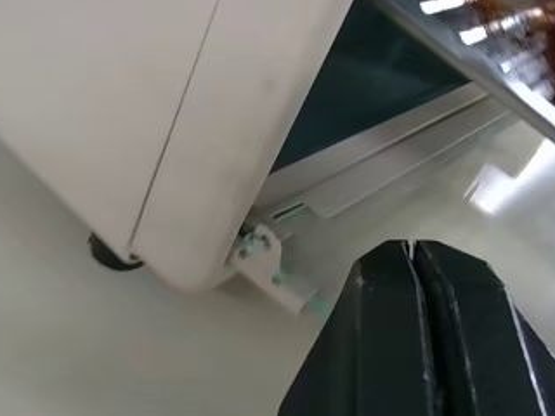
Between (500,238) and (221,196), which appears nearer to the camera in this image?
(221,196)

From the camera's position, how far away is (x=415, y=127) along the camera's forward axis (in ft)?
0.80

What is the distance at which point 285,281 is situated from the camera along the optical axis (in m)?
0.17

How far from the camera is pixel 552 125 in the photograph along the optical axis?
0.486ft

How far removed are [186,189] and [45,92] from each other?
1.73 inches

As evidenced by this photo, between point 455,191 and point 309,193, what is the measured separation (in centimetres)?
11.8

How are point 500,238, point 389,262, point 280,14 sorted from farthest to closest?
1. point 500,238
2. point 280,14
3. point 389,262

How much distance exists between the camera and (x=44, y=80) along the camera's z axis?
0.17 m

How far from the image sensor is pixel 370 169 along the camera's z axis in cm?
21.5

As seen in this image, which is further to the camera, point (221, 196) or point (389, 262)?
point (221, 196)

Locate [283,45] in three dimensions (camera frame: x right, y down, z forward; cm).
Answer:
(0.1, -2.9, 12.4)

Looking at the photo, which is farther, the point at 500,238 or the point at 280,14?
the point at 500,238

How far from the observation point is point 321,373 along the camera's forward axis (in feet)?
0.23

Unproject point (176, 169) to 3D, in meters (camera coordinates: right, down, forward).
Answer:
(-0.021, -0.008, 0.151)

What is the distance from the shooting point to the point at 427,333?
0.07 metres

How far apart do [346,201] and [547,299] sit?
0.11m

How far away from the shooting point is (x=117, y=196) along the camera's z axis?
166 mm

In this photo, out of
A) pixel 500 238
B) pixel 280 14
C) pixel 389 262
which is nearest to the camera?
pixel 389 262

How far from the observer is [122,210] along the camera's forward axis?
6.57 inches

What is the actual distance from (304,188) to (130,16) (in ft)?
0.24

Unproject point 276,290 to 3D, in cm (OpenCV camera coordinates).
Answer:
(0.0, 2.0, 16.4)

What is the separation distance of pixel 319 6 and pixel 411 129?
0.436ft
